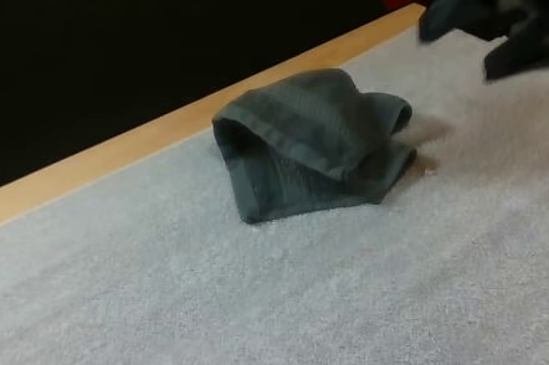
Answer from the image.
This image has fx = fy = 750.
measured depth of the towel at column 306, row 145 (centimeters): 62.5
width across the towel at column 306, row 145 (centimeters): 16.5
